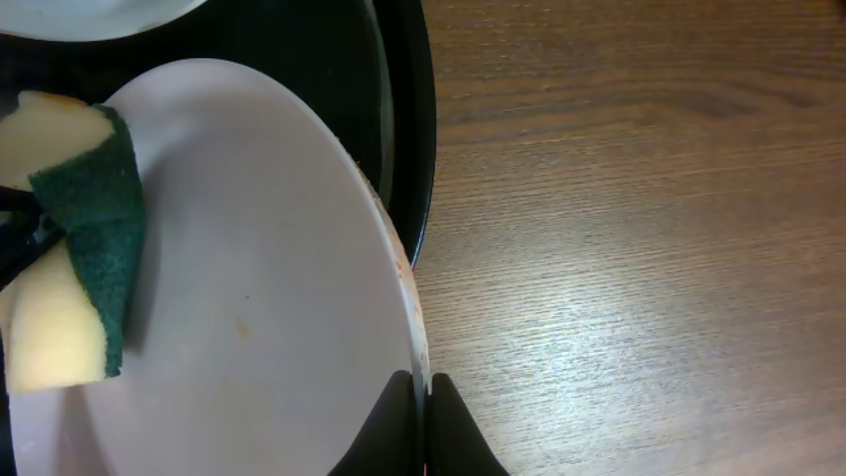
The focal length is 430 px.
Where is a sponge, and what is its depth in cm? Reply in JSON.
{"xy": [66, 143], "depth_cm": 12.8}
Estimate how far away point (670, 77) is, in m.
0.208
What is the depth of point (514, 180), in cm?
20.8
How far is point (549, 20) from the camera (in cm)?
19.3
